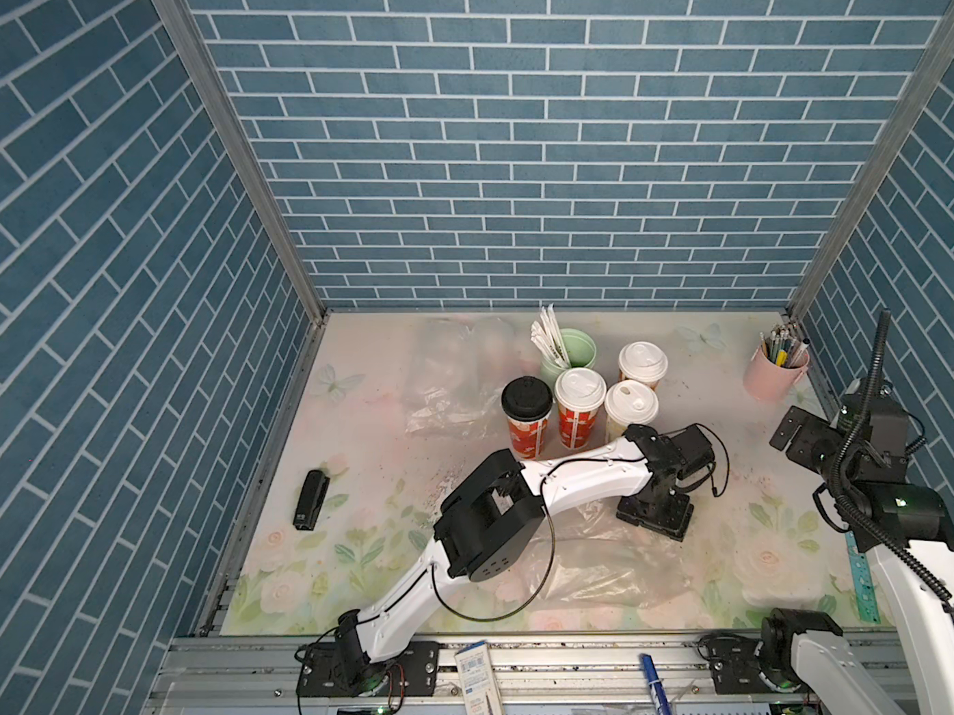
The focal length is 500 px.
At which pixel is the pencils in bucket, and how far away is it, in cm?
(787, 346), 96.6 cm
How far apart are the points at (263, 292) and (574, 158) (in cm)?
69.1
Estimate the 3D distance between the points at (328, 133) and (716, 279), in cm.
88.8
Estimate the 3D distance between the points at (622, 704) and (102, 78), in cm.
110.5
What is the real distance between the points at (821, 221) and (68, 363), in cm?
129.0
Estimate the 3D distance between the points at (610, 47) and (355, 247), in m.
0.663
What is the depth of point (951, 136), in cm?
81.4
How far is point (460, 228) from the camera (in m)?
1.090
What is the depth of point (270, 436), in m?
1.061
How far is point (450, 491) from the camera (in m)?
0.935
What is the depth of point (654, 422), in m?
0.838
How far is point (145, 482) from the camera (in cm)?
72.0
